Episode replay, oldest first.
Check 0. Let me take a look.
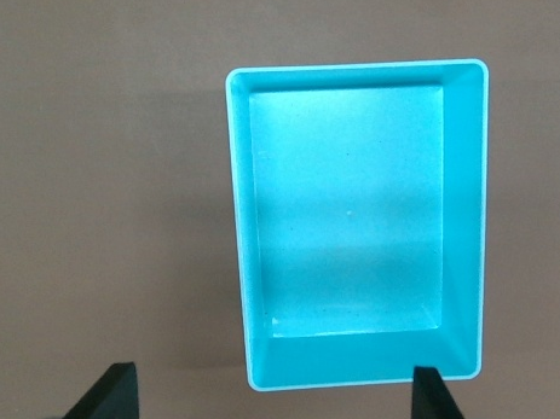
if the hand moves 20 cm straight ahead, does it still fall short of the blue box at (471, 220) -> Yes
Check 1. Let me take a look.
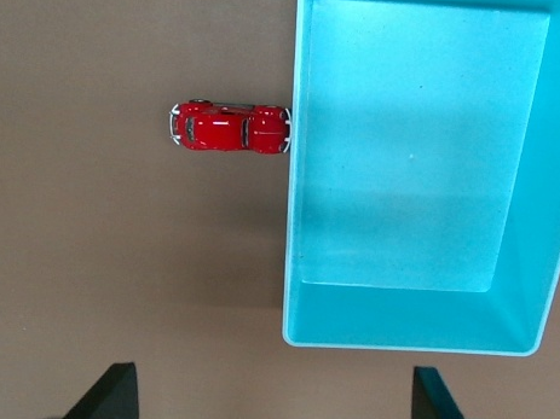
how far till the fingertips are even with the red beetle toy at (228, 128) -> Around 27.9 cm
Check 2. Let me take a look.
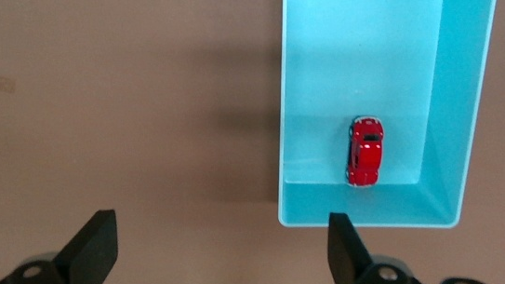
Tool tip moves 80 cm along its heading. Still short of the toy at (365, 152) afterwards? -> No
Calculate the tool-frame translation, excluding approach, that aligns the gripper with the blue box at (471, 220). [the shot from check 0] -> Right by 17.7 cm, up by 1.1 cm
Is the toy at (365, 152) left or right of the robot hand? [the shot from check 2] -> Right
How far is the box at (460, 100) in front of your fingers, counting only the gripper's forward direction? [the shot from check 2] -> Around 30.1 cm
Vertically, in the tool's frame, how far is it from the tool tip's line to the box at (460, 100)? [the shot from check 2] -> Up by 1.3 cm
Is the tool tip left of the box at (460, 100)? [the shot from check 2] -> Yes
